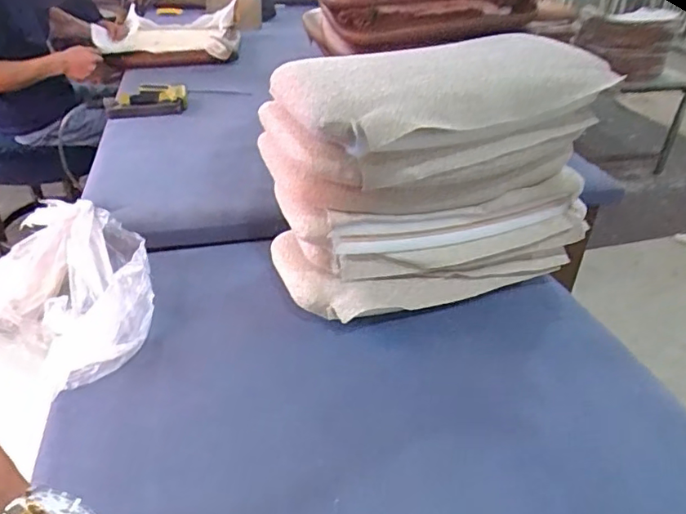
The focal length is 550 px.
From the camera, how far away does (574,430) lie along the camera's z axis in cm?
61.8

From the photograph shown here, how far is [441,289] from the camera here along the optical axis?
0.81m

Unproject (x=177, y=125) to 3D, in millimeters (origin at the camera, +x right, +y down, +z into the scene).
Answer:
(-430, -342, 1434)

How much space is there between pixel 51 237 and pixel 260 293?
44.0 cm

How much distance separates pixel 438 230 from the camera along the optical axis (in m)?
0.76

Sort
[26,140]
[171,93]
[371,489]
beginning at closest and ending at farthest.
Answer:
[371,489] < [171,93] < [26,140]

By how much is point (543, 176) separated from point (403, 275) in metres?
0.24

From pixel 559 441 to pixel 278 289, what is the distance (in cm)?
45.7

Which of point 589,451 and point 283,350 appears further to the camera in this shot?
point 283,350

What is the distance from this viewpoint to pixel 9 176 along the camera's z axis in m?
1.85

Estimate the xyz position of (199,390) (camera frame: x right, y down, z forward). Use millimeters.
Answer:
(-182, 169, 699)

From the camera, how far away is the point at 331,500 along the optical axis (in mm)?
570

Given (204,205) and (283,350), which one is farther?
(204,205)

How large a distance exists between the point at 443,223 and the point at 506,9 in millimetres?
482

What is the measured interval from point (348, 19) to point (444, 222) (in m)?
0.49

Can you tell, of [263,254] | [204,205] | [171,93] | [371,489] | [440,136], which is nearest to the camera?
[371,489]

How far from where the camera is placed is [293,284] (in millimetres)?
776

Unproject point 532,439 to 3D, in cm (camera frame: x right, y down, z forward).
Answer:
(20.9, 20.1, 60.8)

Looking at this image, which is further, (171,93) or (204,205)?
(171,93)

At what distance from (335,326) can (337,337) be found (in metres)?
0.02

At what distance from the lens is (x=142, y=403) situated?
2.208 feet

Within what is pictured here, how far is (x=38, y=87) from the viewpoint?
5.655 feet

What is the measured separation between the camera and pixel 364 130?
1.905 ft
